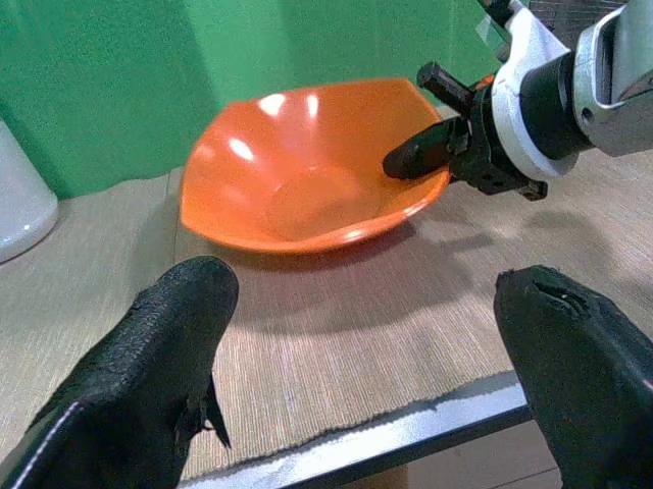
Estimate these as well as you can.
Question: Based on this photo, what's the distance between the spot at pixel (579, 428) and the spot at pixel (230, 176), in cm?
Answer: about 28.3 centimetres

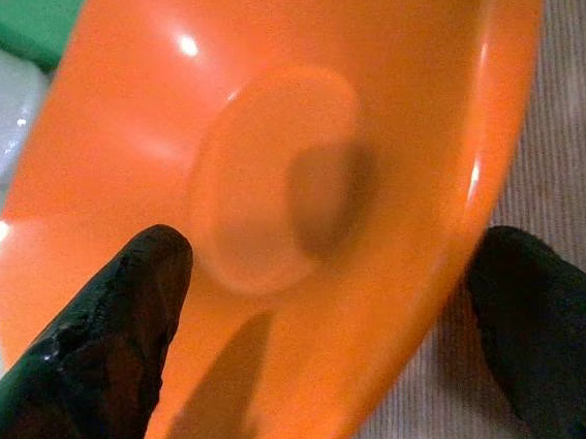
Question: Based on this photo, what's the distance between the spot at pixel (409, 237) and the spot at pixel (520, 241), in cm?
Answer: about 2.9 centimetres

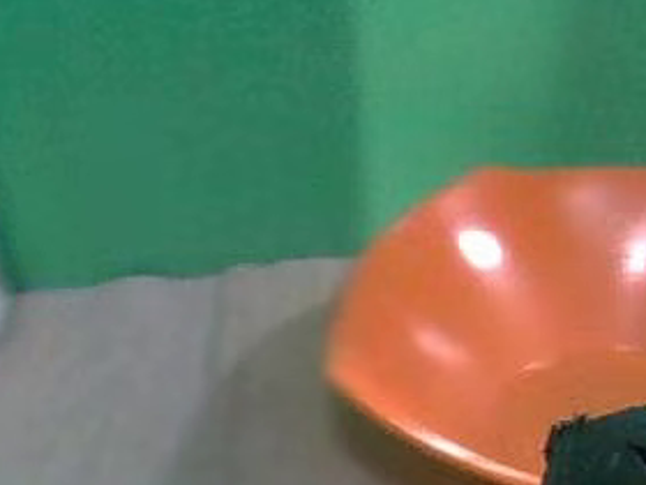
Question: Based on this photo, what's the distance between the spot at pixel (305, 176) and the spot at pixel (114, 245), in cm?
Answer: about 9.1 centimetres

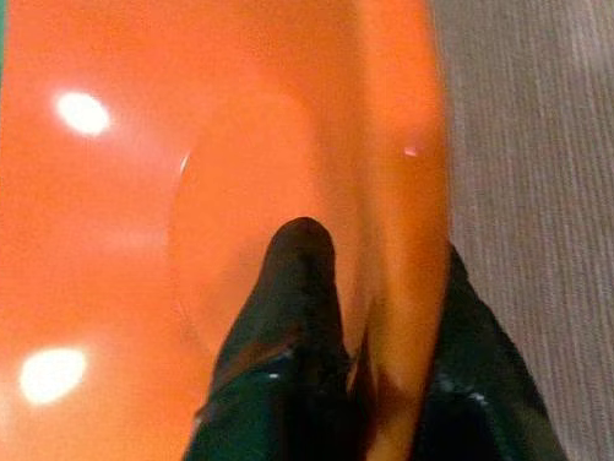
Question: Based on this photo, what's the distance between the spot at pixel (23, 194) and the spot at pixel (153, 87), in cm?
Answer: about 6.3 centimetres

